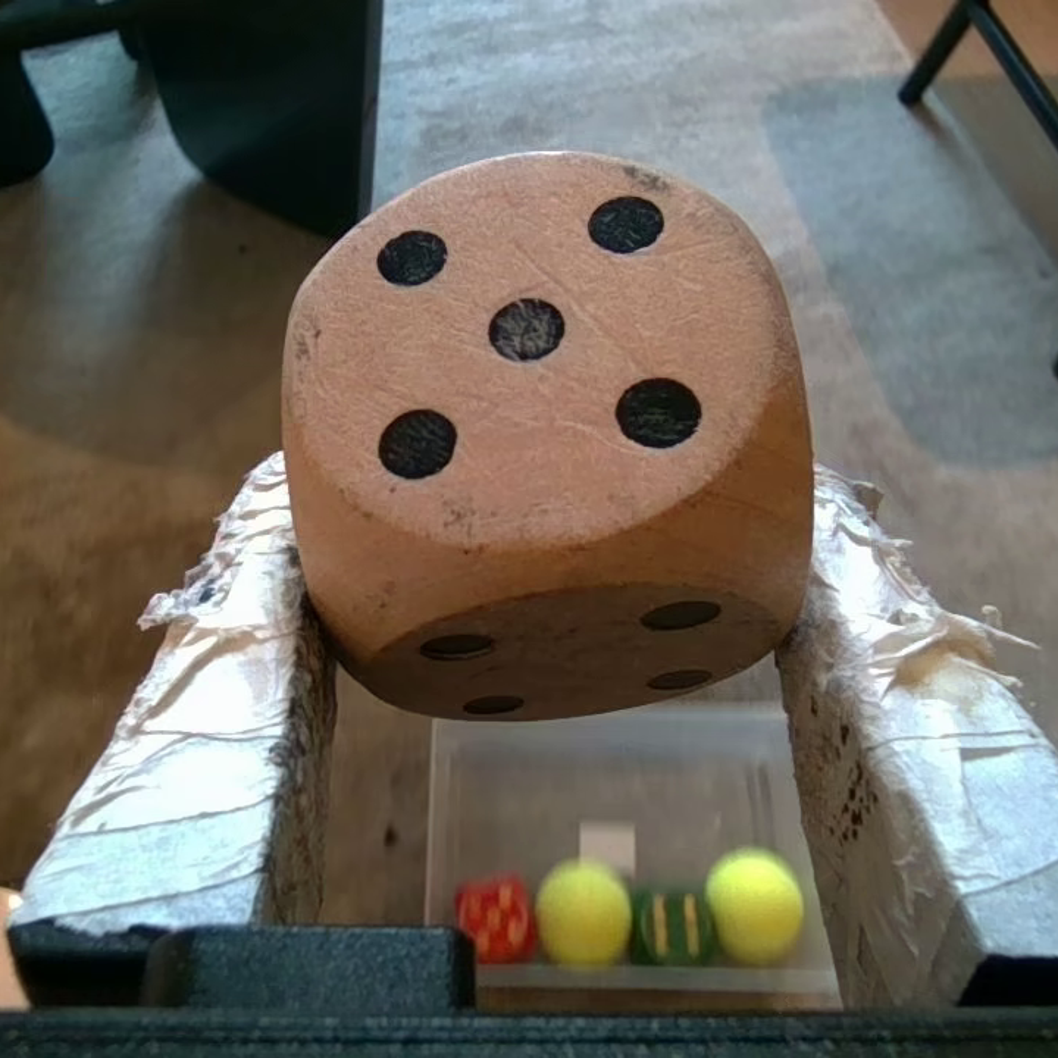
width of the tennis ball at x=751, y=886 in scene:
5.9 cm.
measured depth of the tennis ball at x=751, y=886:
63.5 cm.
